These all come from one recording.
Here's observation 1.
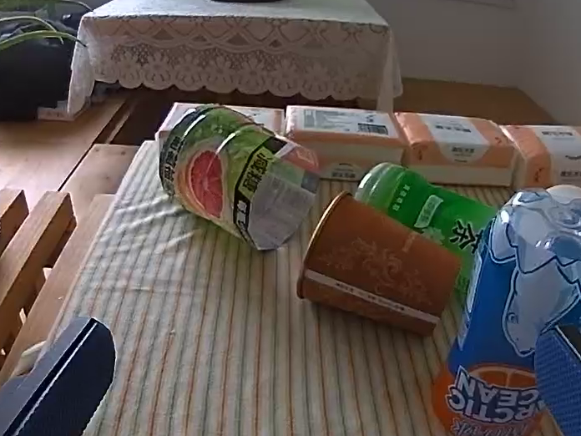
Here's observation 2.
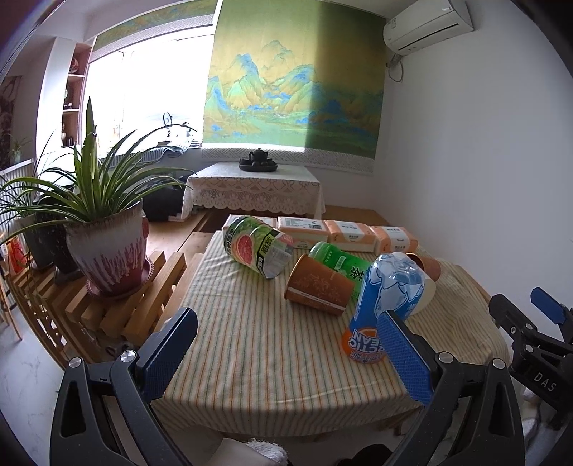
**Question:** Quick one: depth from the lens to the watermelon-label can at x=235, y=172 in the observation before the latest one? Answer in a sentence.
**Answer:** The picture puts the watermelon-label can at x=235, y=172 in the observation before the latest one at a depth of 13.5 inches.

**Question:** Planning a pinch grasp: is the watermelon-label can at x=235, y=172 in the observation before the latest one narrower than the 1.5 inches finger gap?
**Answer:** No.

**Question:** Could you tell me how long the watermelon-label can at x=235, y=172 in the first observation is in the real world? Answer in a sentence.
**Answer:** Judging from the image, the watermelon-label can at x=235, y=172 in the first observation is about 4.9 inches long.

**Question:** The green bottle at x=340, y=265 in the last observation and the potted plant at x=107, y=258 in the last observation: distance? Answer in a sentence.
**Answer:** Between the green bottle at x=340, y=265 in the last observation and the potted plant at x=107, y=258 in the last observation, the distance is 14.1 inches.

